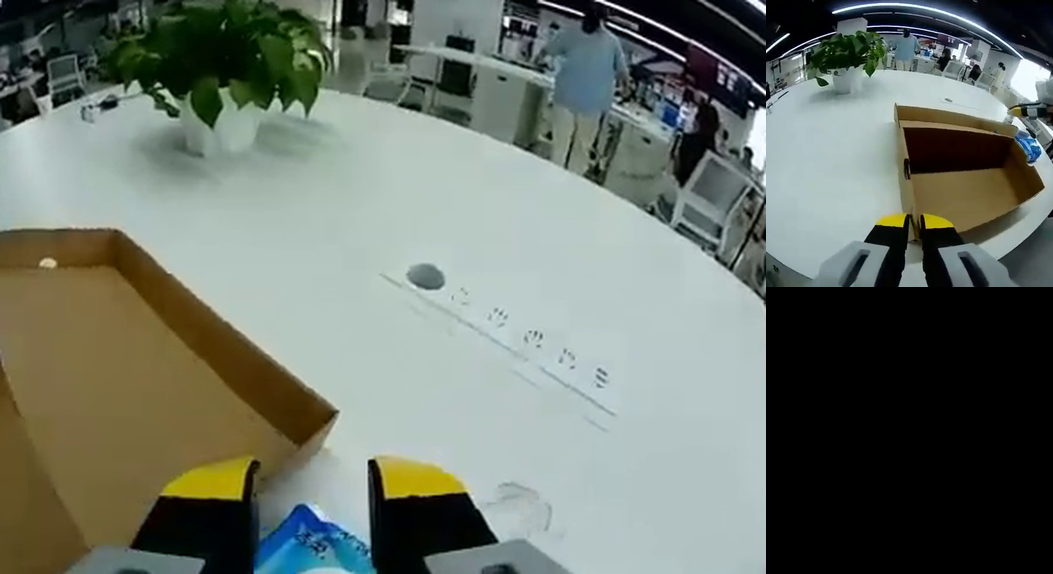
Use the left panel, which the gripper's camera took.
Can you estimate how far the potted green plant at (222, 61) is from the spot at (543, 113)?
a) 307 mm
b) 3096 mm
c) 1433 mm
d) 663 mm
b) 3096 mm
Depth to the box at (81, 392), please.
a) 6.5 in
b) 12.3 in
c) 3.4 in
a) 6.5 in
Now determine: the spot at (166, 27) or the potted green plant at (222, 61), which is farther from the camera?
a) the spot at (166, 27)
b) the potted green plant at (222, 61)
b) the potted green plant at (222, 61)
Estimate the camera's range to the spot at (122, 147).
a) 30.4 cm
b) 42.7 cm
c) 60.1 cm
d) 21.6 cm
c) 60.1 cm
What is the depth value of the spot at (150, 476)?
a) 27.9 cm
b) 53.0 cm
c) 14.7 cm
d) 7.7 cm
c) 14.7 cm
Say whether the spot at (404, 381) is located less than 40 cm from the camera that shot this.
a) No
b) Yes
b) Yes
